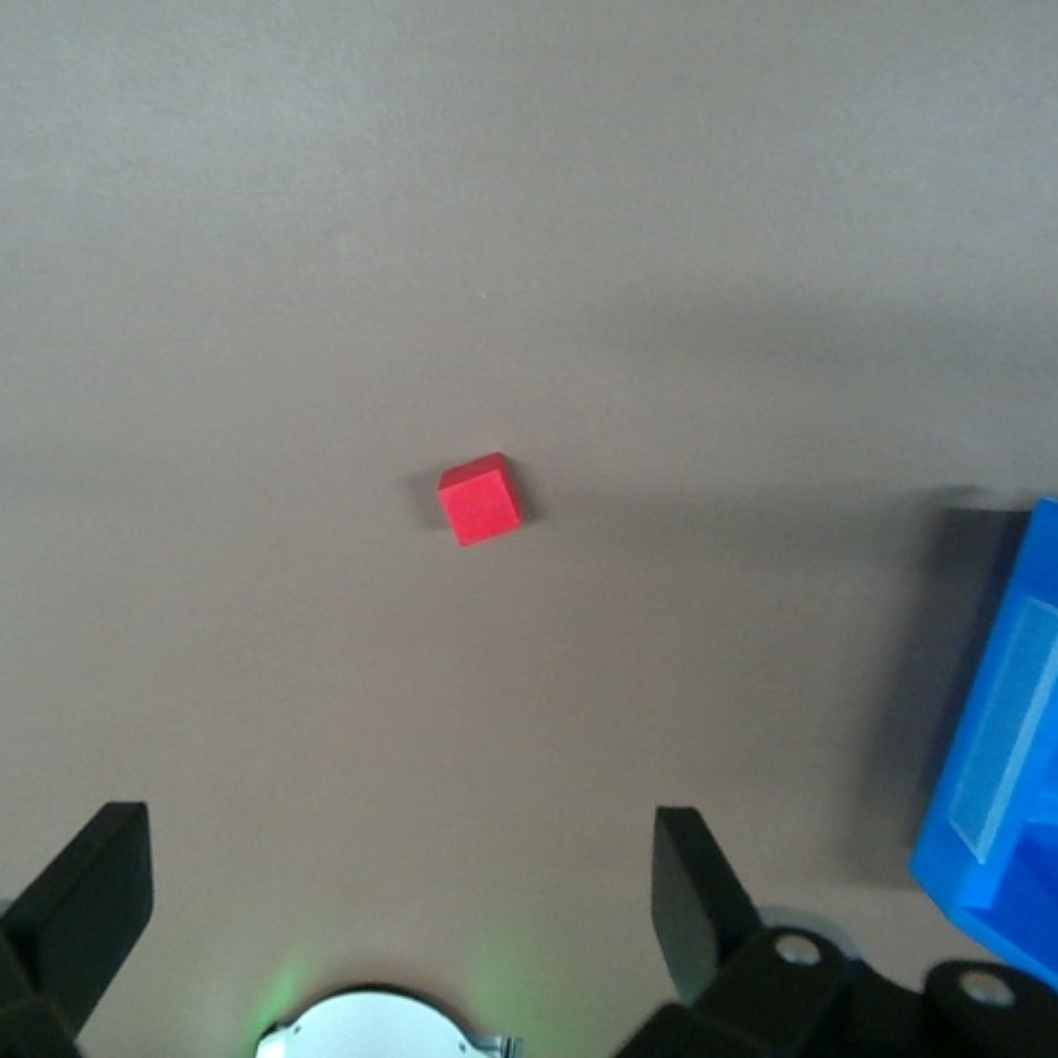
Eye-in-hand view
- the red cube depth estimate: 45 cm
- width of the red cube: 4 cm
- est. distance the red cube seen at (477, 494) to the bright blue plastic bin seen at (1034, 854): 41 cm
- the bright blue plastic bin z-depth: 51 cm
